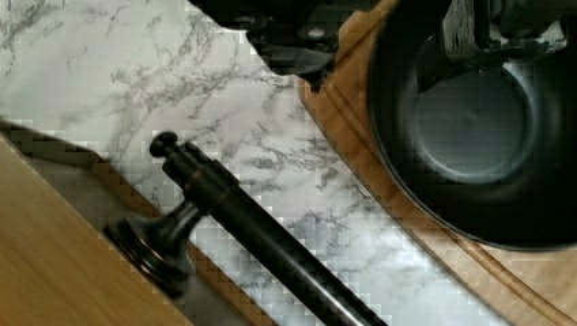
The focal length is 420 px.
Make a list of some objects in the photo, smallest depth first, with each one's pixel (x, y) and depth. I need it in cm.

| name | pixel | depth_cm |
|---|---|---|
| black metal bar handle | [206, 182] | 21.4 |
| round wooden board | [525, 288] | 27.9 |
| black pan | [490, 155] | 29.2 |

